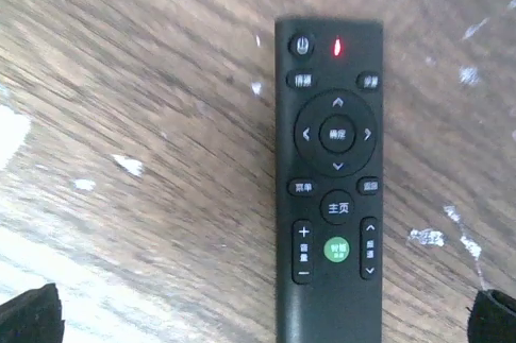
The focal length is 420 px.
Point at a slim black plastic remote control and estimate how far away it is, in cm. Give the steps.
Pixel: (329, 59)
Edges: (277, 219), (381, 219)
Apparent span = 381 - 277 = 104 px
Real span ≈ 3.7 cm
Depth = focal length · real span / apparent span = 420 · 3.7 / 104 = 14.9 cm
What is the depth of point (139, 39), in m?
0.143
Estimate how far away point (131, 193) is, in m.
0.145
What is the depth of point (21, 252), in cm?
13.9
